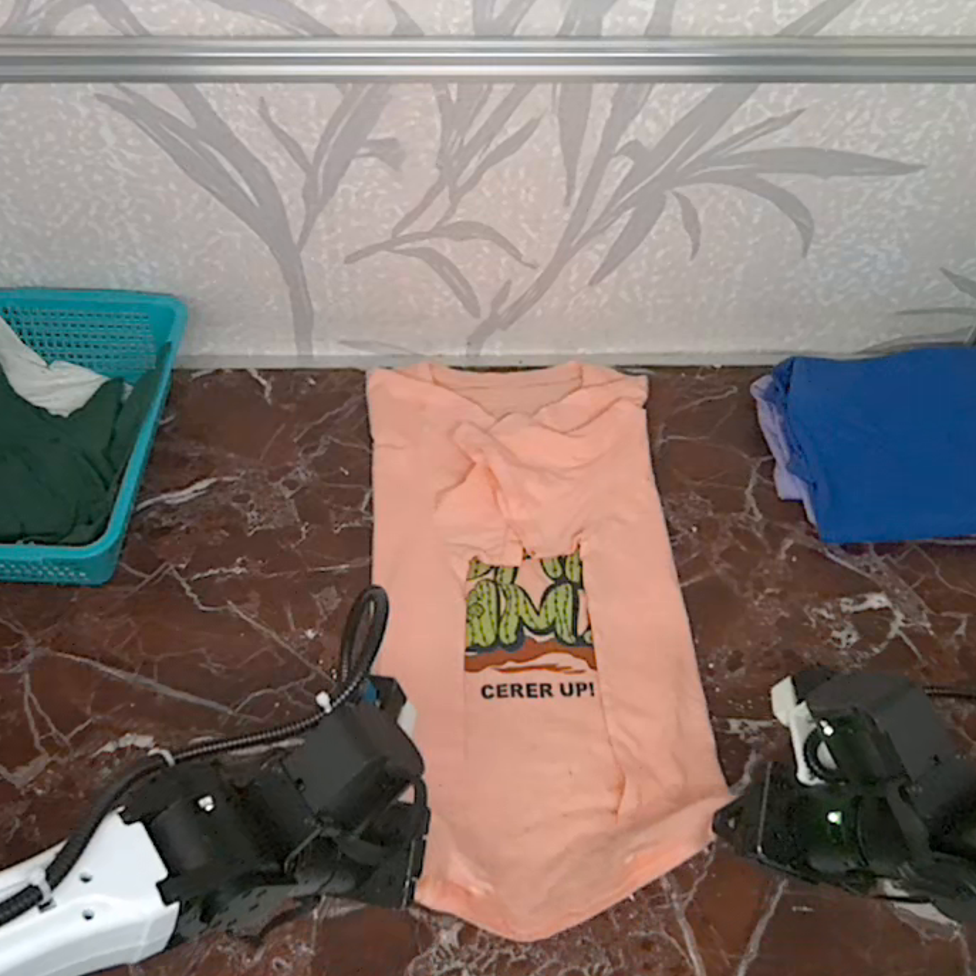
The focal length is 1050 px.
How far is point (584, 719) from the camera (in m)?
0.950
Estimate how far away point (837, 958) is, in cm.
82.1
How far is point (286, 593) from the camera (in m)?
1.042
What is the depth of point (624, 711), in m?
0.950
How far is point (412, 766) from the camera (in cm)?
61.8
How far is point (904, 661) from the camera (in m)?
0.996
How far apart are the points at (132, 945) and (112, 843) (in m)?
0.055
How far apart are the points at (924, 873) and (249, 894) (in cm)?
36.8
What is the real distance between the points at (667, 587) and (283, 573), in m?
0.385
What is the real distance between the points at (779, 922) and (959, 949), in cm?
14.0
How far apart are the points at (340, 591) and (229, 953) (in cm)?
34.4
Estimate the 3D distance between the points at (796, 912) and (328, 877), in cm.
42.4
